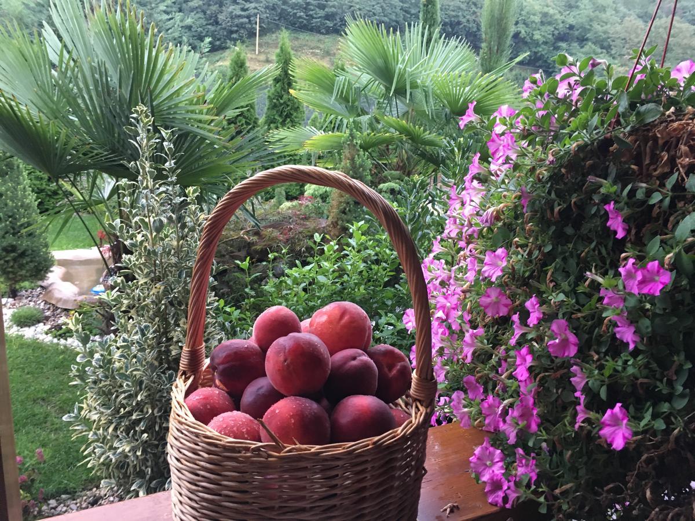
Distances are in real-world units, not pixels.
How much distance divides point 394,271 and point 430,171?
1.18 metres

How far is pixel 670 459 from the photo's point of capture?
63 centimetres

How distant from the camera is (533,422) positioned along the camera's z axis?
2.47 ft

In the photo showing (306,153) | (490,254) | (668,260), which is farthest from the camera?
(306,153)

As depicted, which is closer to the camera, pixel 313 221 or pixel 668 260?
pixel 668 260

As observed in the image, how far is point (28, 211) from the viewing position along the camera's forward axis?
304 centimetres

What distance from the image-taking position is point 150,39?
1.75 meters

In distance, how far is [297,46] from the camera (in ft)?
14.7

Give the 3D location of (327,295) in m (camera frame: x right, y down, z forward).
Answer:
(-0.07, 0.12, 1.72)

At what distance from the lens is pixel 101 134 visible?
68.6 inches

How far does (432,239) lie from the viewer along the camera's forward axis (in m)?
1.46

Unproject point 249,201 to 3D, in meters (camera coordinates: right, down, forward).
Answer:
(-0.52, -0.31, 2.76)

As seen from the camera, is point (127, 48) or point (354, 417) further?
point (127, 48)

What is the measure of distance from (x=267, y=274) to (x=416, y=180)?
928 mm

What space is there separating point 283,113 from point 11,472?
3.93 meters

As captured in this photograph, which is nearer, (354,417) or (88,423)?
(354,417)

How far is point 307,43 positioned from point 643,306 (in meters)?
4.37

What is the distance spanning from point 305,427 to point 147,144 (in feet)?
3.39

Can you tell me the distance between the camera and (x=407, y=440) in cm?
69

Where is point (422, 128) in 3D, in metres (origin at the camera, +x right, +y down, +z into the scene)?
(0.39, -0.68, 2.69)

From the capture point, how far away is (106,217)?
2205 millimetres

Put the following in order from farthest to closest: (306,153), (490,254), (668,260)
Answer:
(306,153) → (490,254) → (668,260)

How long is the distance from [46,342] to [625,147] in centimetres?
320
